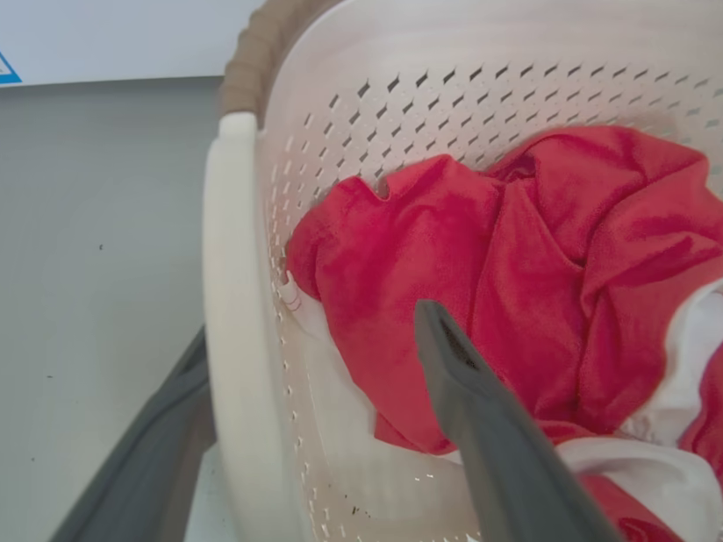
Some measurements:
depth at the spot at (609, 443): 0.162 meters.
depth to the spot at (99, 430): 0.201 meters.
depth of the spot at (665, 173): 0.195 meters.
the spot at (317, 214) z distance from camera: 0.201 meters.
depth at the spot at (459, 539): 0.197 meters.
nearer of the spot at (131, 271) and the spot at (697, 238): The spot at (697, 238).
